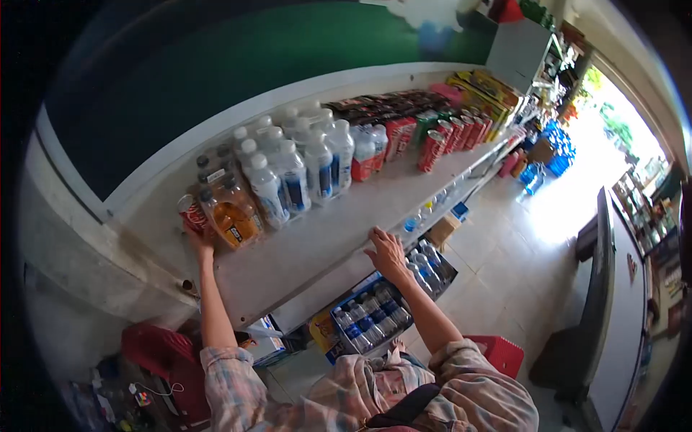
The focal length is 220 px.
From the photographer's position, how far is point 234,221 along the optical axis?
1.440 ft

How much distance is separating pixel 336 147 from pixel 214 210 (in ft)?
0.970

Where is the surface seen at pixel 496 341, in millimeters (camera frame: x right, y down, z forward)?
(729, 575, 883)

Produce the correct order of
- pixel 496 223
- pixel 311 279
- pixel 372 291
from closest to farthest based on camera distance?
pixel 311 279
pixel 372 291
pixel 496 223

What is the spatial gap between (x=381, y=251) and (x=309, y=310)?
53.3 centimetres

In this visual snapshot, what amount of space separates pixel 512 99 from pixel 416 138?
86.8cm

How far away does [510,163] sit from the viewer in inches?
84.38

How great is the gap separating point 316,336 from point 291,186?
998 millimetres

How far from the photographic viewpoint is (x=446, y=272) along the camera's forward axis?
94.6 centimetres

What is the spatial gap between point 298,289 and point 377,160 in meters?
0.427

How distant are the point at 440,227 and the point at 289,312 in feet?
3.277

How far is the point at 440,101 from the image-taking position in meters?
0.687

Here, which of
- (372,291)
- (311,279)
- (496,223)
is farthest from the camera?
(496,223)

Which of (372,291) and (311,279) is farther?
(372,291)

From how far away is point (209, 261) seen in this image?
427 mm

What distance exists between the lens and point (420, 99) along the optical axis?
66.8 centimetres

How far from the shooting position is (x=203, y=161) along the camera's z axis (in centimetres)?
38.0

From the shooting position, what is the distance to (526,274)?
62.16 inches

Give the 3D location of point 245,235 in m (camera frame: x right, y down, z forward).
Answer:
(-0.265, 0.009, 0.480)

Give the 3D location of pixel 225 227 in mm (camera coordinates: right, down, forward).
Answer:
(-281, -7, 413)

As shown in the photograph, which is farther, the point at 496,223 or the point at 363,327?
the point at 496,223

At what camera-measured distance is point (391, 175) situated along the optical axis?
691 mm
